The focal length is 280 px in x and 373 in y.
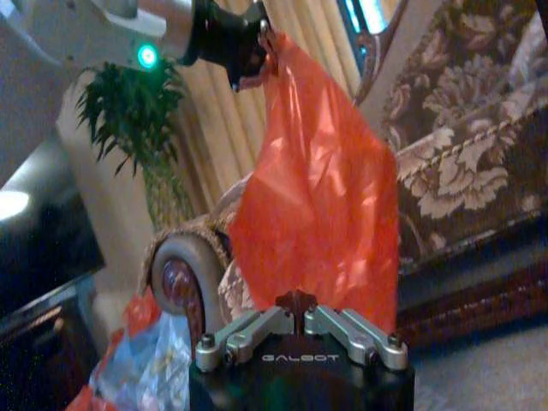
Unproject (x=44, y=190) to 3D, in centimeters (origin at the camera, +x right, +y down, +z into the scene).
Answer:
(-166.1, -11.3, 196.0)

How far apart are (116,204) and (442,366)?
2562mm

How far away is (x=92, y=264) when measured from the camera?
2127 millimetres

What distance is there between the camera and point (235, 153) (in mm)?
2613

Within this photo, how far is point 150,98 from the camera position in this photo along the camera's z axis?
192.2 centimetres

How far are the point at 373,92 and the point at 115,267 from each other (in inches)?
89.25

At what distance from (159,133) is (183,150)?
62.6 cm

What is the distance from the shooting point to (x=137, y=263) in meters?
2.522

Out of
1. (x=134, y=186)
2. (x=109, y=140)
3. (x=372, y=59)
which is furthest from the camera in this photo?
(x=134, y=186)

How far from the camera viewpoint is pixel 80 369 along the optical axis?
1992mm

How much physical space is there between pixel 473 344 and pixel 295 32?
198.2 centimetres

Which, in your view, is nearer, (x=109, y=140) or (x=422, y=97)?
(x=422, y=97)

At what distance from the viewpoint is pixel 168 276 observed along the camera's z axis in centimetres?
105.4

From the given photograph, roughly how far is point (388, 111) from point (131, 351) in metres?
1.532

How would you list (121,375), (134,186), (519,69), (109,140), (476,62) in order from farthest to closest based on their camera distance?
(134,186) > (109,140) > (121,375) > (476,62) > (519,69)

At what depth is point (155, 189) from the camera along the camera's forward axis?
2047 mm

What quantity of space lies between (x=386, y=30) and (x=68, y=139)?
2.349m

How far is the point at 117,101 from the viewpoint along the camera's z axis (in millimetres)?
1894

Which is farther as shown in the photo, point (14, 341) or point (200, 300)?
point (14, 341)

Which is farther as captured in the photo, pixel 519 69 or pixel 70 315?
pixel 70 315

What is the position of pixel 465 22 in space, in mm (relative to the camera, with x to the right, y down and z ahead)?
(793, -599, 1165)

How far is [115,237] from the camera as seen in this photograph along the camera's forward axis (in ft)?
7.910

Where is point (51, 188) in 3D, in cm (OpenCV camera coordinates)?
(-163.7, -12.4, 199.1)
